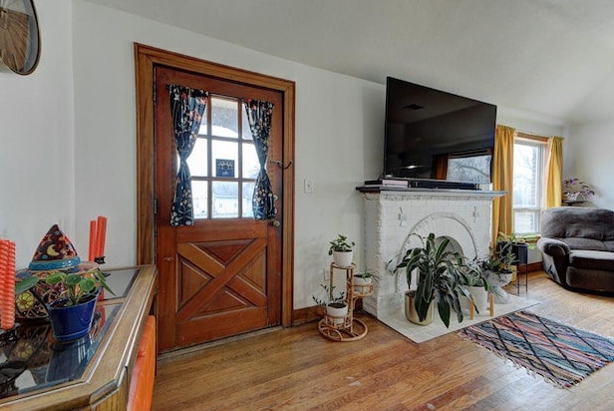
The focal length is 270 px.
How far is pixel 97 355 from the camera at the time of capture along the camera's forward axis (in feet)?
2.44

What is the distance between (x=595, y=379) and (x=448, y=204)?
1.71 metres

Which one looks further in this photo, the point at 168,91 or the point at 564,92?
the point at 564,92

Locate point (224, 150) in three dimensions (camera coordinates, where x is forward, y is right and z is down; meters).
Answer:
(2.16, -0.64, -0.44)

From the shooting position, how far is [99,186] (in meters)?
1.76

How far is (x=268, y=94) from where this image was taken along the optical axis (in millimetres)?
2287

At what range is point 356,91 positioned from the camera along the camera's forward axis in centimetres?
266

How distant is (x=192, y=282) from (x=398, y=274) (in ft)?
6.12

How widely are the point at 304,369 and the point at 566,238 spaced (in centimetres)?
414

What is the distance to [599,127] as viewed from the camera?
13.8ft

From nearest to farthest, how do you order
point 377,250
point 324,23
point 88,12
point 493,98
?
point 88,12 < point 324,23 < point 377,250 < point 493,98

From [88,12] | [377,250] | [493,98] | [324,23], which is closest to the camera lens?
[88,12]

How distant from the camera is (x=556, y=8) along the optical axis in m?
2.48

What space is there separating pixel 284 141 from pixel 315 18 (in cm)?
94

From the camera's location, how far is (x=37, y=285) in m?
0.90

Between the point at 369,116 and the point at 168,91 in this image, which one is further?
the point at 369,116

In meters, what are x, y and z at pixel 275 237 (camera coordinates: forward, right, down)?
(2.36, -0.27, 0.28)

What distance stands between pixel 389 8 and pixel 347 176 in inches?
54.0

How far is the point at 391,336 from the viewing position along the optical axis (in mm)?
2237

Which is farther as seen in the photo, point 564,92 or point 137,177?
point 564,92

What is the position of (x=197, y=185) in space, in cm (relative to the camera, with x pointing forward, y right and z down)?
(207, -82, -15)

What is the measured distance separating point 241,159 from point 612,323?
3.60 m

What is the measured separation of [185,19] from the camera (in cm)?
189
